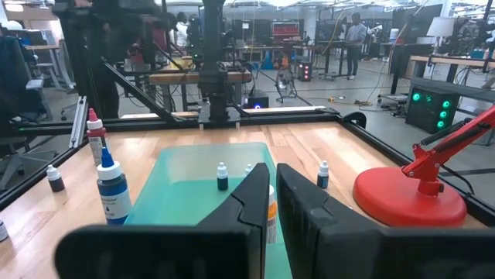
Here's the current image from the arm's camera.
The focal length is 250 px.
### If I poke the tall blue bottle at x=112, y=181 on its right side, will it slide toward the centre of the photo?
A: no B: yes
A: no

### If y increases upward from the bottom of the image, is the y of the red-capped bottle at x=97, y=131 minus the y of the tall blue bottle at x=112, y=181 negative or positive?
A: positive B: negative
A: positive

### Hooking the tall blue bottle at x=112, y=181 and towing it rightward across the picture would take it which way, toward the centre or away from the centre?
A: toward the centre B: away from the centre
A: toward the centre

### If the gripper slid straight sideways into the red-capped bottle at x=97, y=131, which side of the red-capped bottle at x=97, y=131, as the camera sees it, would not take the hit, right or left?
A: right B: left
B: left

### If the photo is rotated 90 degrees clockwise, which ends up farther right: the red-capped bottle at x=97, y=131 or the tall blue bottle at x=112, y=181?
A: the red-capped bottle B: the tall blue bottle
A: the red-capped bottle

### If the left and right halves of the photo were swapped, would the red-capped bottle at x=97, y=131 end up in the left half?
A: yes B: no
B: no

